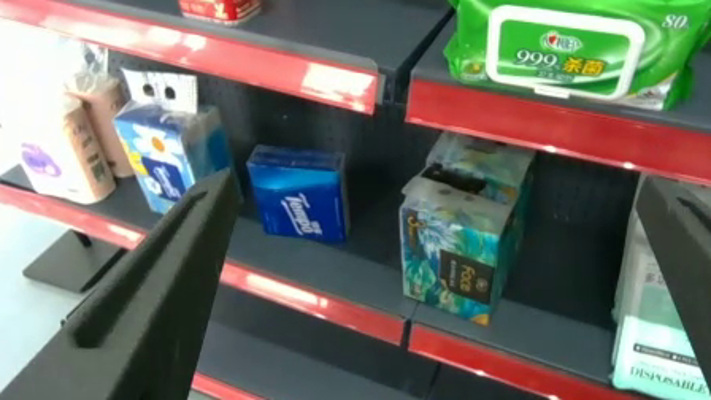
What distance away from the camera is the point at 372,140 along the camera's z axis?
3.102 ft

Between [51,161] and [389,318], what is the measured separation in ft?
2.329

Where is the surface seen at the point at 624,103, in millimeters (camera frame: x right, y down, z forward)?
(219, -78, 412)

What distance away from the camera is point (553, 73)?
41.3 cm

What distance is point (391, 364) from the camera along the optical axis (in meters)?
1.110

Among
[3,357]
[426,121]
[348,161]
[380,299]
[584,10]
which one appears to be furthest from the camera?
[3,357]

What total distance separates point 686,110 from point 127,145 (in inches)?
31.71

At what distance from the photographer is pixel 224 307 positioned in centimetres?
129.5

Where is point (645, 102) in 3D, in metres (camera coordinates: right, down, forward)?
(0.233, -0.079, 0.406)

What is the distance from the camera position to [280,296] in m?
0.845

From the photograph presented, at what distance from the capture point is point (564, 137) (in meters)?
0.435

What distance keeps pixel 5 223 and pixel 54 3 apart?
1663mm

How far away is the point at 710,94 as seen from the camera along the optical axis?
16.57 inches

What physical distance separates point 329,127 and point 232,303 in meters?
0.564

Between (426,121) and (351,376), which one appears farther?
(351,376)

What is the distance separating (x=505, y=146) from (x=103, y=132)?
0.734 metres

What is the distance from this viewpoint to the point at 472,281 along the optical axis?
677mm

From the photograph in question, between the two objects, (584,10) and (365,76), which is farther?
(365,76)

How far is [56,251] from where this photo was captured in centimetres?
189.7

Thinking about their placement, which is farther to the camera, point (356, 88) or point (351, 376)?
point (351, 376)

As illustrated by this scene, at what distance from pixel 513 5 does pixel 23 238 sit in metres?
2.062

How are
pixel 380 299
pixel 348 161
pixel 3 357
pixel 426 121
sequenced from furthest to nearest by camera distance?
pixel 3 357 → pixel 348 161 → pixel 380 299 → pixel 426 121

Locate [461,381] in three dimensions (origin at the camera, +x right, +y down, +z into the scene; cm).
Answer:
(21.8, 37.4, 105.9)
